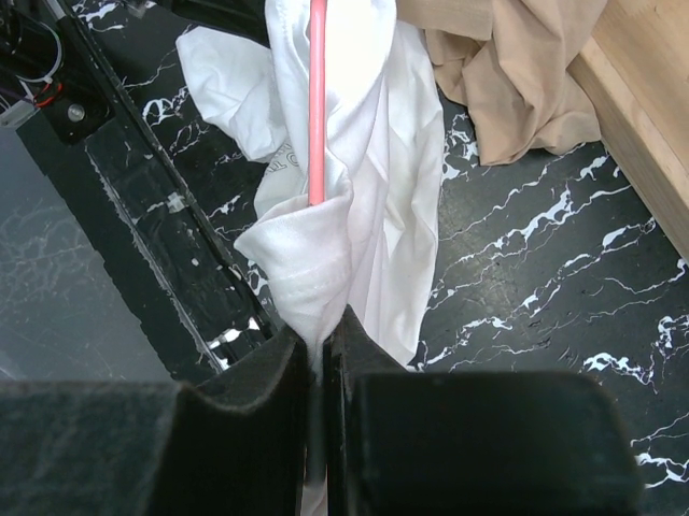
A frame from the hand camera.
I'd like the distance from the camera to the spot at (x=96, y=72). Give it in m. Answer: The spot at (x=96, y=72) sits 0.465 m from the camera.
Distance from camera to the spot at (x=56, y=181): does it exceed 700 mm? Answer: no
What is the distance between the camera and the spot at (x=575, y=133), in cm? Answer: Measured from the camera, the spot at (x=575, y=133) is 39.6 cm away.
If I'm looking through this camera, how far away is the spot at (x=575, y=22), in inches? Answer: The spot at (x=575, y=22) lies at roughly 13.8 in from the camera.
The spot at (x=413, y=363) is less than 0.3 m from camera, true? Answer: no
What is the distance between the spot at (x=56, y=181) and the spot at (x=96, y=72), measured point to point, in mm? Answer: The straight-line distance between the spot at (x=56, y=181) and the spot at (x=96, y=72) is 131 mm.
